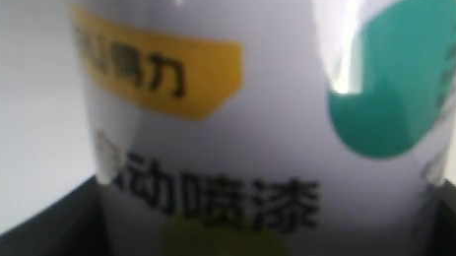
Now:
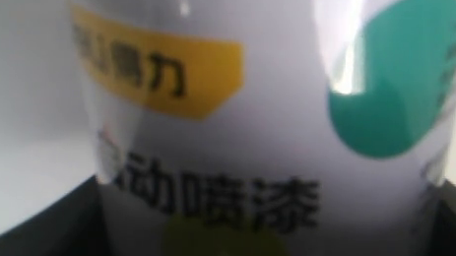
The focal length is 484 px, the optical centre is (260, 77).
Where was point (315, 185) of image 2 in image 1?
moved
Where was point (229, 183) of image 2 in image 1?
moved
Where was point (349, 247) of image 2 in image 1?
on the gripper
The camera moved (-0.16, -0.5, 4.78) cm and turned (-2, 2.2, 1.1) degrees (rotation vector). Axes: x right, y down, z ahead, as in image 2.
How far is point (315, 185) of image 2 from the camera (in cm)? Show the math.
Same point in image 1: it moved, so can't triangulate
Depth by eye: about 6.8 cm
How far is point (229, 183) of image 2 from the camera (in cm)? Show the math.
Same point in image 1: it moved, so can't triangulate
Depth by eye: about 6.7 cm
